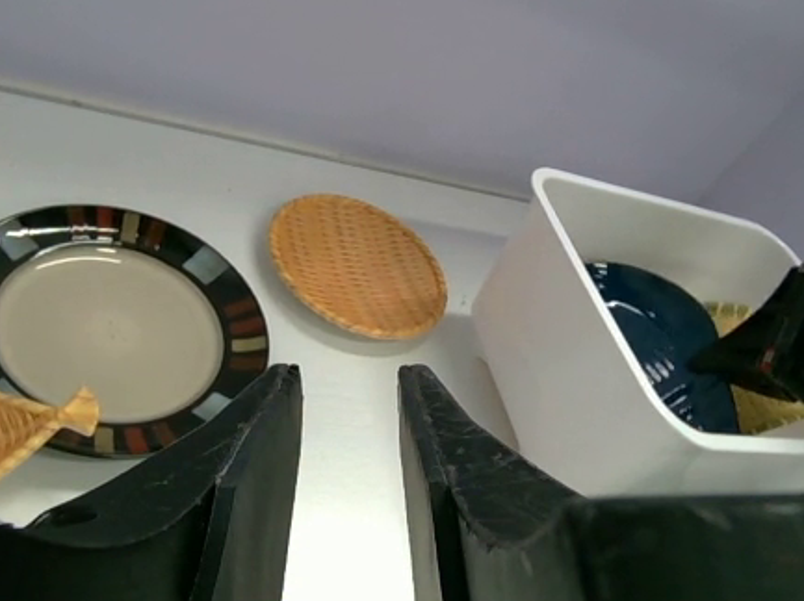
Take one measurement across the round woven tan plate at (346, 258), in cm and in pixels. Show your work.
Actual span ≈ 17.3 cm
Edge pixels: (275, 217), (440, 316)
Span in pixels = √((440 - 275)² + (316 - 217)²) = 192 px
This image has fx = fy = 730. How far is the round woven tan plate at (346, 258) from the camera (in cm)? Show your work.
Depth = focal length · actual span / span in pixels = 730 · 17.3 / 192 = 65.8 cm
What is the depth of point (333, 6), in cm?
68.6
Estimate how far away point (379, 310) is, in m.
0.64
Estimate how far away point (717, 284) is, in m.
0.77
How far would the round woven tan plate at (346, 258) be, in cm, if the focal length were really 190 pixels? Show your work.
Depth = focal length · actual span / span in pixels = 190 · 17.3 / 192 = 17.1 cm
